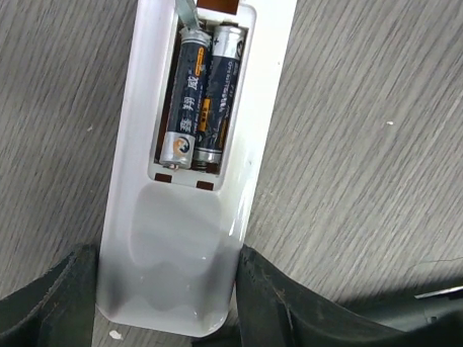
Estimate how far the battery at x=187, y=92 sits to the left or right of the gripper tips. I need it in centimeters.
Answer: 0.8 centimetres right.
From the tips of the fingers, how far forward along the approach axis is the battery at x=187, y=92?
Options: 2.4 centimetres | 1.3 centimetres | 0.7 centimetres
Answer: 2.4 centimetres
